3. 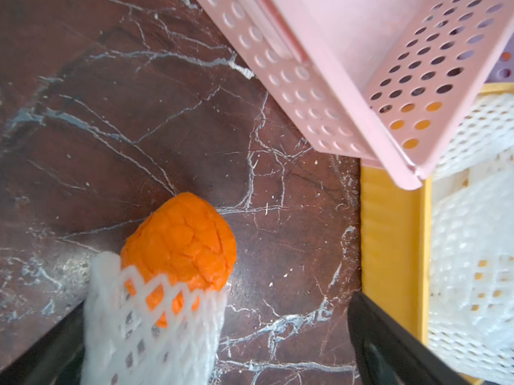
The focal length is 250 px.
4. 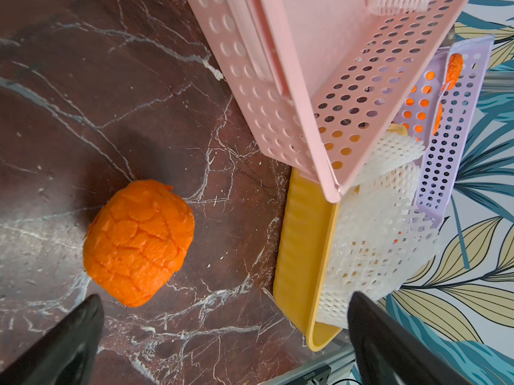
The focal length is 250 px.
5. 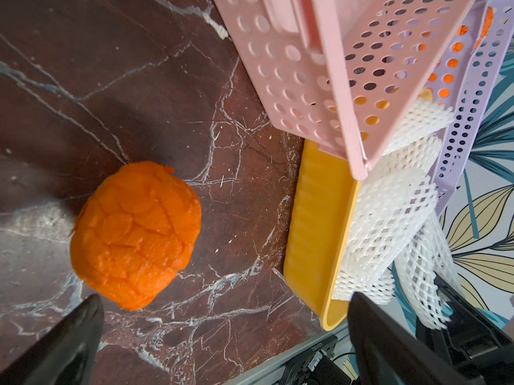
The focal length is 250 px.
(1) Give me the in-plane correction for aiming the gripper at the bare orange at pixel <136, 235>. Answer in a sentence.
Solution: Move the gripper 3.6 cm to the left and 1.8 cm up.
